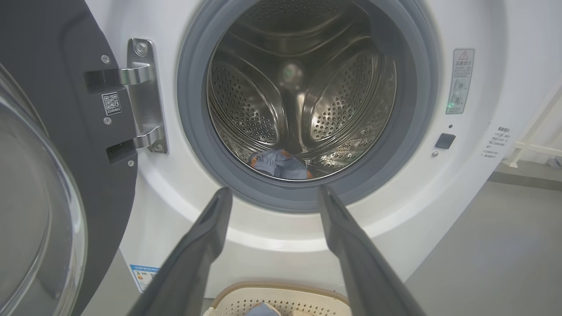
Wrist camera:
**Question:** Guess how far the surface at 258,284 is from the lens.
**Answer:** 39 cm

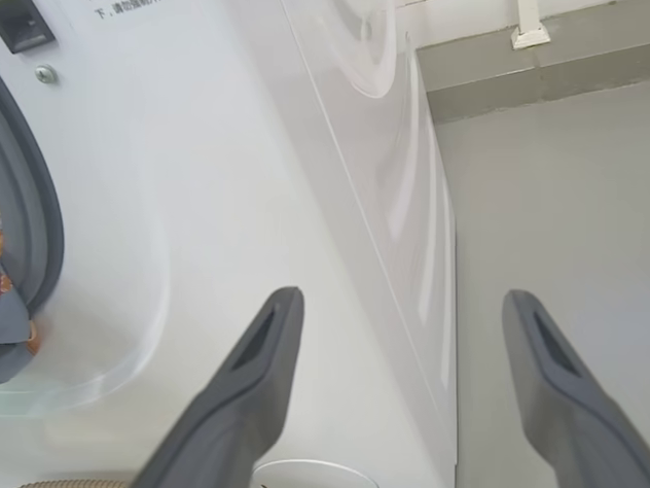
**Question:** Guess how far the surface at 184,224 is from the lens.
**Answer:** 22 cm

